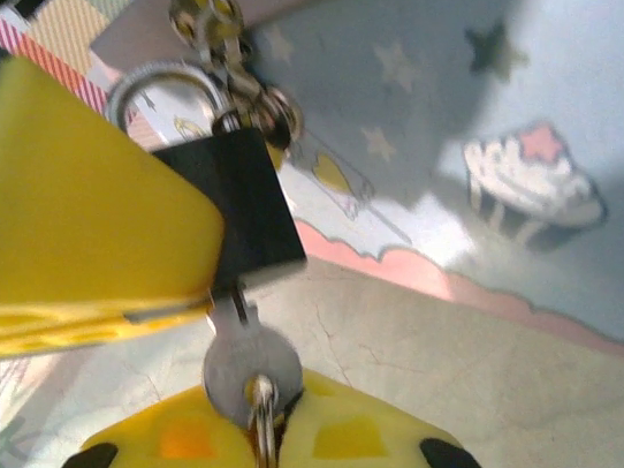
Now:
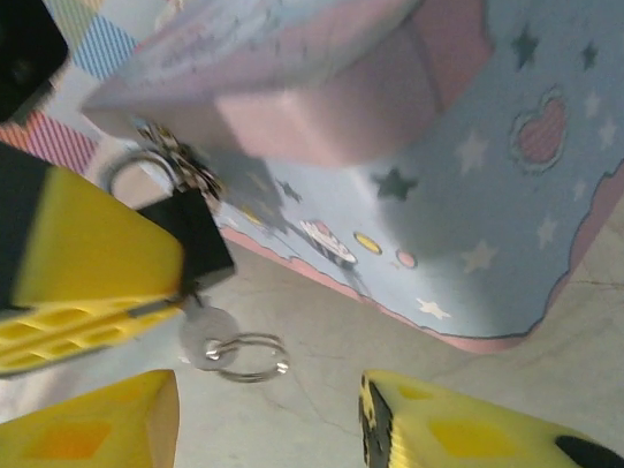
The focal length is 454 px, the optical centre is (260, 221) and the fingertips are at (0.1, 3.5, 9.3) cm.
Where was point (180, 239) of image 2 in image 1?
[221, 207]
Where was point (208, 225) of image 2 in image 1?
[270, 188]
